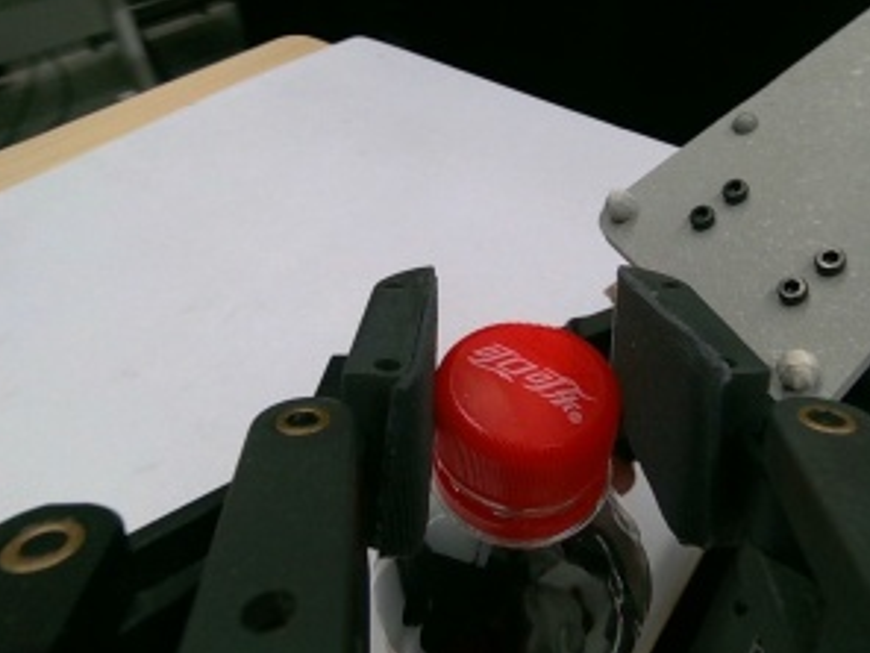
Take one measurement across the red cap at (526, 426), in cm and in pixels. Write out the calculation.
Real size: about 3.4 cm
Endpoints: (522, 548), (531, 325)
Size in pixels = sqrt((531 - 522)^2 + (548 - 325)^2) = 223 px
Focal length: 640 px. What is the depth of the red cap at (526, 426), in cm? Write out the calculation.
Distance = focal length * real size / size in pixels = 640 * 3.4 / 223 = 9.8 cm
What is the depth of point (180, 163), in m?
0.479
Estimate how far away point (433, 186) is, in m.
0.466
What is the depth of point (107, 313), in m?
0.368
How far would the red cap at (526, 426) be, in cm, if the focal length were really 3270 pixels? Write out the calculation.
Distance = focal length * real size / size in pixels = 3270 * 3.4 / 223 = 49.9 cm
